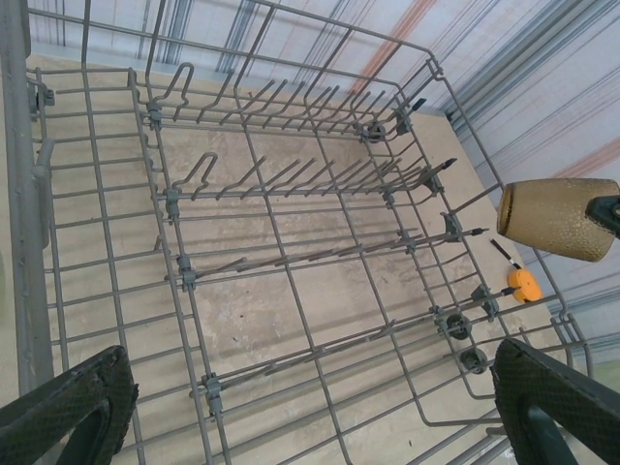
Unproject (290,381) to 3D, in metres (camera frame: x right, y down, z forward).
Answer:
(-0.017, 0.157, 0.391)

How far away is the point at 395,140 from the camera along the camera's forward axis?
2.272 ft

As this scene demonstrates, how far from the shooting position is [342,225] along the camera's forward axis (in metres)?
0.53

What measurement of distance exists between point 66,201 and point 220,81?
29.8 cm

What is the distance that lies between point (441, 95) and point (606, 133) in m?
0.31

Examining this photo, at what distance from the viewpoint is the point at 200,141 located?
1.560ft

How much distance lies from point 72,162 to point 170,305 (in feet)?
0.59

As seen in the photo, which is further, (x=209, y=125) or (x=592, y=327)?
(x=592, y=327)

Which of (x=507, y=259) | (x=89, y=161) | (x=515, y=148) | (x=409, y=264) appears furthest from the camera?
(x=515, y=148)

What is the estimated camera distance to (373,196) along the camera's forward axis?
0.59m

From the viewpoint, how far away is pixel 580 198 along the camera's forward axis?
30.8cm

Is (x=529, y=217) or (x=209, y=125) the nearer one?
(x=529, y=217)

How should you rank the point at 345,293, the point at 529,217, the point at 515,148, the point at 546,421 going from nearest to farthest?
the point at 546,421, the point at 529,217, the point at 345,293, the point at 515,148

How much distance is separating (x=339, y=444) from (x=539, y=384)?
0.36m

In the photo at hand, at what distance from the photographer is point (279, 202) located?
49.2cm

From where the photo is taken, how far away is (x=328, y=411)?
396 millimetres

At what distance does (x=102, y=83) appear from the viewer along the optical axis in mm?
445

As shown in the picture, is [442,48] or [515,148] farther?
[515,148]

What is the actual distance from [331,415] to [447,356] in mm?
195

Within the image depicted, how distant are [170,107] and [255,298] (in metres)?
0.25

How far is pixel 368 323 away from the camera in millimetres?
475

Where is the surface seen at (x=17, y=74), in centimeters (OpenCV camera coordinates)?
(-11.1, -6.0, 14.4)

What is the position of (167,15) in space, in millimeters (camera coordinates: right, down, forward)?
(-177, -274, 476)
